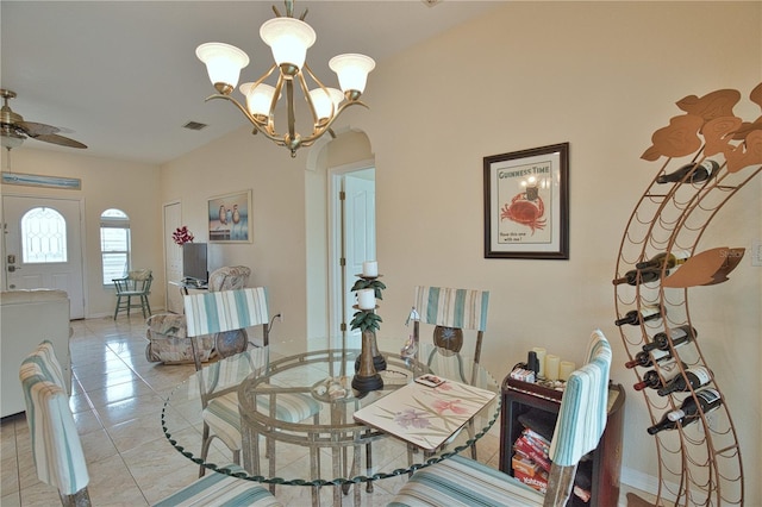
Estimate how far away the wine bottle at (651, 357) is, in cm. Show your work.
Edges: (625, 363), (671, 356)
Real size ≈ 19.9 cm
Apparent size = √((671 - 625)² + (363 - 356)²) = 47 px
Focal length ≈ 350 px
Depth = focal length · real size / apparent size = 350 · 19.9 / 47 = 148.2 cm
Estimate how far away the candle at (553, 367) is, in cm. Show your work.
Edges: (553, 355), (551, 380)
Real size ≈ 13.2 cm
Apparent size = √((553 - 551)² + (380 - 355)²) = 25 px
Depth = focal length · real size / apparent size = 350 · 13.2 / 25 = 184.8 cm
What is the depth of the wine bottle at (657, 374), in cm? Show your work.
Edges: (634, 389), (685, 362)
Real size ≈ 23.9 cm
Apparent size = √((685 - 634)² + (389 - 362)²) = 58 px
Depth = focal length · real size / apparent size = 350 · 23.9 / 58 = 144.2 cm
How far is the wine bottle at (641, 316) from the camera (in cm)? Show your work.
Edges: (614, 323), (662, 310)
Real size ≈ 21.2 cm
Apparent size = √((662 - 614)² + (323 - 310)²) = 50 px
Depth = focal length · real size / apparent size = 350 · 21.2 / 50 = 148.4 cm
